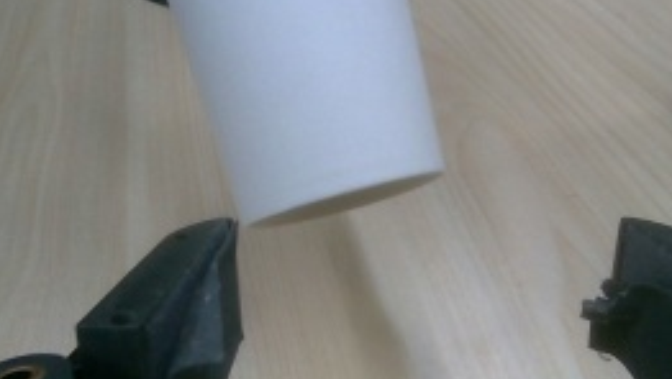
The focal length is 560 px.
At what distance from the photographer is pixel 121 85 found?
0.906ft

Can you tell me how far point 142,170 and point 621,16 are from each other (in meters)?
0.256

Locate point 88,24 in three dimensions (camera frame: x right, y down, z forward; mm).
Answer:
(-135, -91, 320)

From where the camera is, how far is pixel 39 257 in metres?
0.205

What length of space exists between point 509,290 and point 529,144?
2.96 inches

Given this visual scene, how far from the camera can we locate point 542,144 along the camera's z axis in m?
0.227

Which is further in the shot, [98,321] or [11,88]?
[11,88]

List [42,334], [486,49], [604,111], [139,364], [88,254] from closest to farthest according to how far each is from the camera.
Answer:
1. [139,364]
2. [42,334]
3. [88,254]
4. [604,111]
5. [486,49]

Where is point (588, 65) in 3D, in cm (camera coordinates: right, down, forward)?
(12.3, -6.0, 26.5)

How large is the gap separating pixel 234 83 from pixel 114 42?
210mm

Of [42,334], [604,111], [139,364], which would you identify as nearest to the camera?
[139,364]

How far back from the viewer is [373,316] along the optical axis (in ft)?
0.577

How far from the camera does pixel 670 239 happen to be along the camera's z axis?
0.268ft

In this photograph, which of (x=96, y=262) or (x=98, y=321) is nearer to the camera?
(x=98, y=321)

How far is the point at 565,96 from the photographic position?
24.9 cm

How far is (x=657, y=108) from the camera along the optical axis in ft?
0.779

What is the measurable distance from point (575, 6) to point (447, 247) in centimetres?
19.0

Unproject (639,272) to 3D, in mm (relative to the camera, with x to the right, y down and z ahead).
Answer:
(48, 13, 85)

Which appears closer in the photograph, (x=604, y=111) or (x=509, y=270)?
(x=509, y=270)

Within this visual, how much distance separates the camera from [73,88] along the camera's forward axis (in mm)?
278

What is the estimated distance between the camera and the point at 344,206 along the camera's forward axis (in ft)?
0.431

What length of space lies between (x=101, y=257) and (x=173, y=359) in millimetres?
145

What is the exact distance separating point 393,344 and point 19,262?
0.136 m
